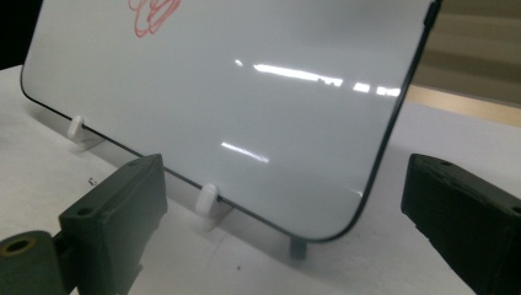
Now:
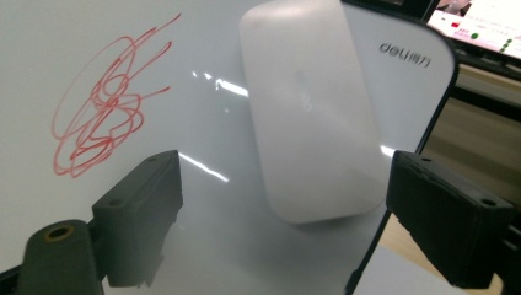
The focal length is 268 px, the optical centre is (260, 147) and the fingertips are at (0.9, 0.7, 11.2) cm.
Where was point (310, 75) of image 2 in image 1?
out of view
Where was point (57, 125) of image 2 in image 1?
[132, 0]
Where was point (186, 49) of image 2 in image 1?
out of view
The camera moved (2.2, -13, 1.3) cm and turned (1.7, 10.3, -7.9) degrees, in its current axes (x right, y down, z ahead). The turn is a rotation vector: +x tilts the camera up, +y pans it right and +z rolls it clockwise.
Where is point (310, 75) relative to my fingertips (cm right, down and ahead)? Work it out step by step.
Match in image 1: out of view, so can't triangulate
Depth by eye ≈ 17.0 cm
Right of the camera = (x − centre x) × depth / focal length = (310 − 260) × 17.0 / 268 = 3.2 cm
Down from the camera = (y − centre y) × depth / focal length = (75 − 147) × 17.0 / 268 = -4.6 cm
Offset = (right, down, depth) − fingertips = (3.2, -4.6, 17.0) − (0.9, 0.7, 11.2) = (2.3, -5.3, 5.8) cm
If I closed now, would that point be between the fingertips? no
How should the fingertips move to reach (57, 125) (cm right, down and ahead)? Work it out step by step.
Match in image 1: (132, 0)
Lens distortion: small
Without the rotation = (132, 0) rotated by (-1.7, -10.3, 7.9) degrees = (94, -25)
Disparity in y = -25 − 125 = -150 px
Pixels from centre = -25 − 147 = -172 px
Depth = (focal length × move down − pixels from centre × move ahead) / disparity = (268 × (-13) − (-172) × 1.3) / (-150) = (-3484 − (-223.6)) / (-150) = -3260.4 / (-150) = 21.7 cm
Right of the camera ≈ -16.6 cm
Down from the camera ≈ -1.7 cm
Offset = (right, down, depth) − fingertips = (-16.6, -1.7, 21.7) − (0.9, 0.7, 11.2) = (-17.5, -2.4, 10.5) cm
If I closed now, would that point be between the fingertips? no
